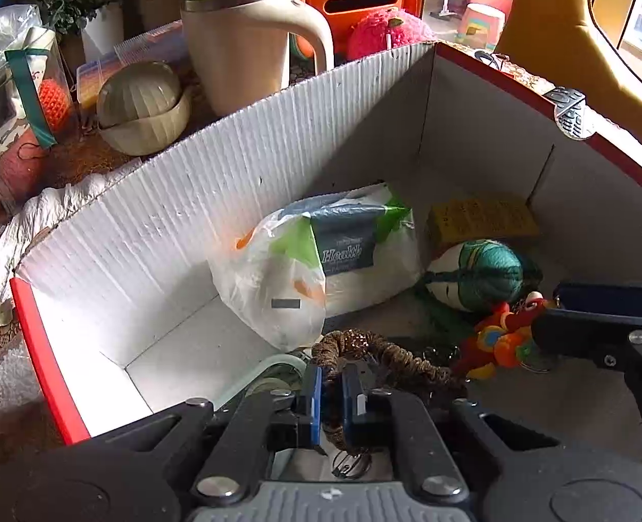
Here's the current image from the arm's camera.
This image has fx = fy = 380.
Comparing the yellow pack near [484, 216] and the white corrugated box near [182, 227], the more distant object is the yellow pack.
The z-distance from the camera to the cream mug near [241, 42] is 27 cm.
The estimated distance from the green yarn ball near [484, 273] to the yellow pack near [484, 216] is 7 cm.
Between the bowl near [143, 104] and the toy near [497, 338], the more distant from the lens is the bowl.
